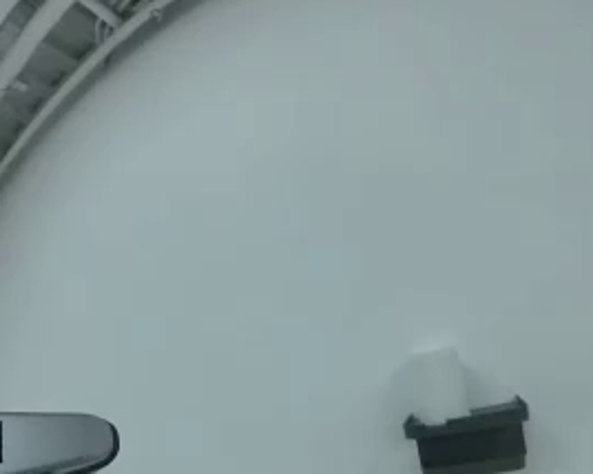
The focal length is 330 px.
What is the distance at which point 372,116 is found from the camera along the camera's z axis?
675 millimetres

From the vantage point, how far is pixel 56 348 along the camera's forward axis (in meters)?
0.998

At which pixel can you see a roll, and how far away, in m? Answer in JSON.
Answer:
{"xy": [432, 384], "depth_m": 0.415}

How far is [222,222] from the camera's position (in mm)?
762

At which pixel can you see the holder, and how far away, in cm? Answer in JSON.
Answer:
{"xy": [470, 441], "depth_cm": 36.0}

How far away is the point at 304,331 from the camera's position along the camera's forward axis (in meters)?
0.587

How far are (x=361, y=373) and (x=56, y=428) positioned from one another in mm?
481

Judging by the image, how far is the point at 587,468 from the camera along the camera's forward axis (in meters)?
0.298

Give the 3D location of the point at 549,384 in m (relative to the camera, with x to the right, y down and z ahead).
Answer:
(0.376, 0.197, 0.375)

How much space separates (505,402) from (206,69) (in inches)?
43.63

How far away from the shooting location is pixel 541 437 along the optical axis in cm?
35.0

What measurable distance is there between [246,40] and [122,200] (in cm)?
57.0

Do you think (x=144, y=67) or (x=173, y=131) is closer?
(x=173, y=131)

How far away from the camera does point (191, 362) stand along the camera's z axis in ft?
2.261

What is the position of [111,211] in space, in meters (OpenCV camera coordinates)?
(-0.560, -0.098, 1.009)

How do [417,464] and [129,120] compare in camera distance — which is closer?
[417,464]

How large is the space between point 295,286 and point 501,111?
501 millimetres

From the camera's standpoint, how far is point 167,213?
2.847ft

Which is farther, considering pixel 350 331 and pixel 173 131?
pixel 173 131
